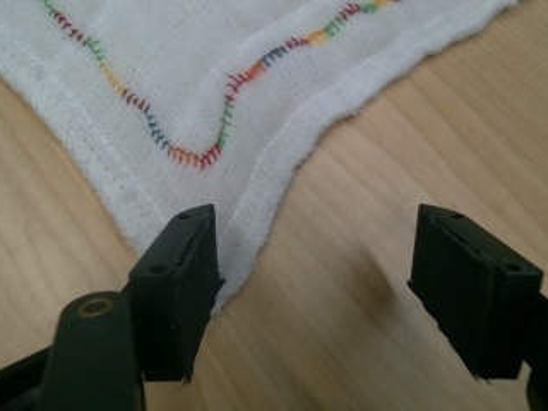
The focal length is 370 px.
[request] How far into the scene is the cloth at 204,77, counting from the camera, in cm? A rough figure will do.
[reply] Approximately 13cm
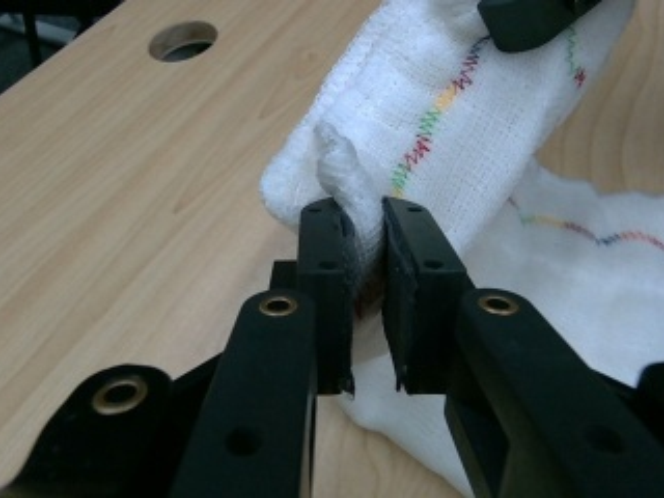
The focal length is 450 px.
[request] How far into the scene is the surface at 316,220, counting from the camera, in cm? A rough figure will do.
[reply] Approximately 10cm
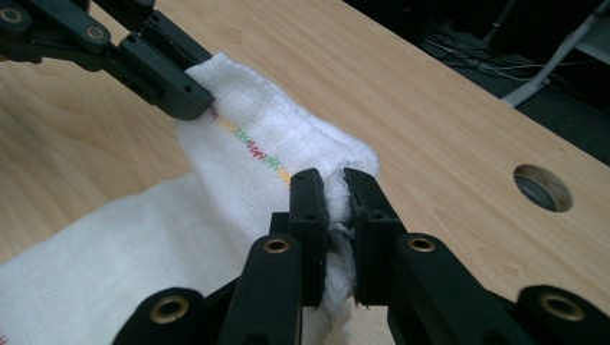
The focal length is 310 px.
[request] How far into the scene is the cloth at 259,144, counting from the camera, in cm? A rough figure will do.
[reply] Approximately 12cm
